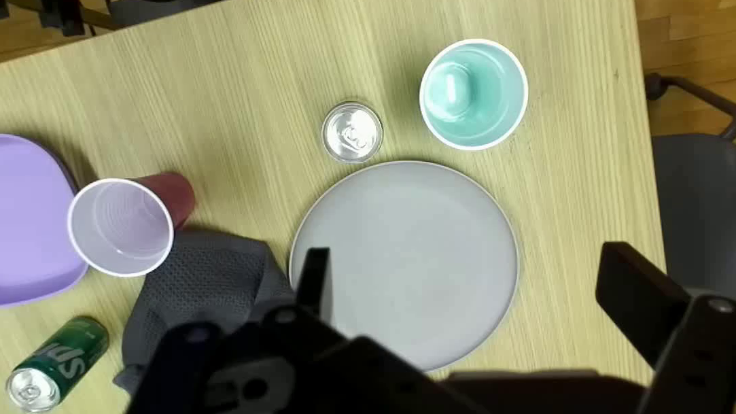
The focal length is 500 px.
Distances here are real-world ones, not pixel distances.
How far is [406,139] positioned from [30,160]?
41.0cm

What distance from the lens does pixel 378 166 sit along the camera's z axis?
1.808 feet

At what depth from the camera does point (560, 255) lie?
0.591 meters

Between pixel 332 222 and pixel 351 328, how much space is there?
0.436 feet

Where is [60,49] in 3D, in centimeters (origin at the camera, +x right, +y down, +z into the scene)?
(-32.1, -16.5, 52.6)

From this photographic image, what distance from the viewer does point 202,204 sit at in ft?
1.863

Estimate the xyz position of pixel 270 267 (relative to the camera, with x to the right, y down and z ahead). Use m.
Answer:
(-0.111, 0.069, 0.565)

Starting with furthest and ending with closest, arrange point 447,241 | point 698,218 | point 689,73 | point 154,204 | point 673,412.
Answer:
1. point 689,73
2. point 698,218
3. point 447,241
4. point 154,204
5. point 673,412

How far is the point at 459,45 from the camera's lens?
1.330 feet

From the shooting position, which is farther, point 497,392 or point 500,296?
point 500,296

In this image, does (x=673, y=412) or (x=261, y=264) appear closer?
(x=673, y=412)

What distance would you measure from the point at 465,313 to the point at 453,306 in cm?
1.8

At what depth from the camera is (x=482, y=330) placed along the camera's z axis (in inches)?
23.65

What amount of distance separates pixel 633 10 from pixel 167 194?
0.506 metres

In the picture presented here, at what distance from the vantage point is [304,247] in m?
0.575

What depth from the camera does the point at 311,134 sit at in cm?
55.1

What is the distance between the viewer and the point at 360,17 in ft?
1.715

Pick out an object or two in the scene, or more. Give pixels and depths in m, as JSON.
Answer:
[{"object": "dark grey cloth", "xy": [204, 282], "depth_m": 0.550}, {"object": "round grey plate", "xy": [416, 262], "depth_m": 0.583}, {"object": "green cup", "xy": [474, 95], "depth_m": 0.540}, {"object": "silver Coke can", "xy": [351, 133], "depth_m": 0.445}]
